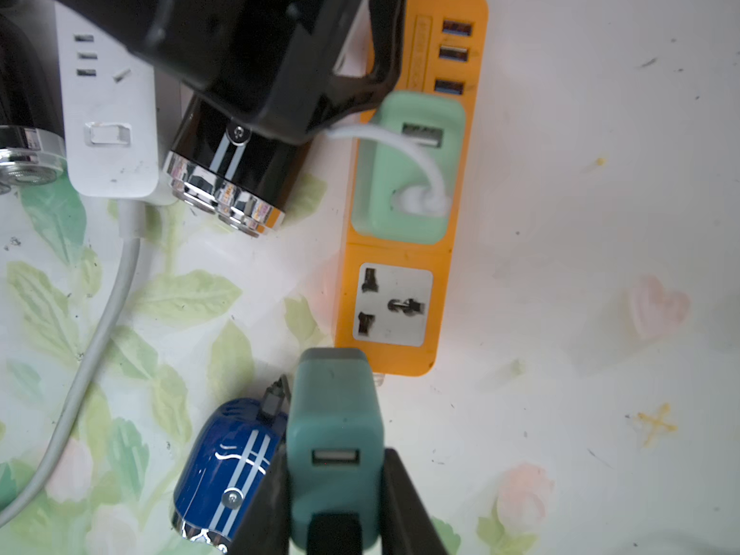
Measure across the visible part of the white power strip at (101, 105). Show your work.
Real span ≈ 4.1 cm
Opposite edges: (63, 112), (155, 97)
Apparent span = √((155 − 63)² + (112 − 97)²) = 93 px
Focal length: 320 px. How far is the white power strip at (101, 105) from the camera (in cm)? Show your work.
Depth = focal length × real span / apparent span = 320 × 4.1 / 93 = 14.1 cm
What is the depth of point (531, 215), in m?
0.178
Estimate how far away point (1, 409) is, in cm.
18.1
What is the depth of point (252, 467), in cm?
14.9
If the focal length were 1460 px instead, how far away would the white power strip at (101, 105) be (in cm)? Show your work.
Depth = focal length × real span / apparent span = 1460 × 4.1 / 93 = 64.4 cm
